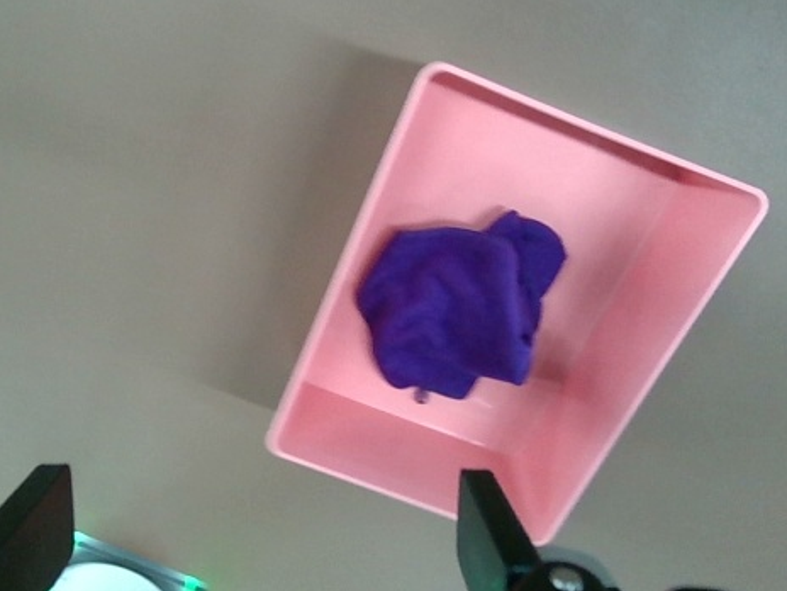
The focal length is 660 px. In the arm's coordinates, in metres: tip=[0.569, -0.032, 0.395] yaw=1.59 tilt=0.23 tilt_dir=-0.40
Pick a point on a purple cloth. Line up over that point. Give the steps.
Purple cloth: at (450, 299)
Going straight down, the gripper lands at: (342, 163)
Error right in the picture ≈ 0.088 m
Error up in the picture ≈ -0.103 m
Picture right, in the arm's axes = (cos(yaw), sin(yaw)) = (cos(1.59), sin(1.59)) = (-0.019, 1.000)
Picture up, in the arm's axes = (-sin(yaw), cos(yaw)) = (-1.000, -0.019)
Move = error right × picture right + error up × picture up = 0.088 × (-0.019, 1.000) + (-0.103) × (-1.000, -0.019) = (0.101, 0.090) m
Goal = tip + move = (0.569, -0.032) + (0.101, 0.090) = (0.670, 0.058) m
Distance to move = √(0.101² + 0.090²) = 0.135 m
Lined up before the move (within 0.02 m)? 0.135 ≥ 0.02, so no
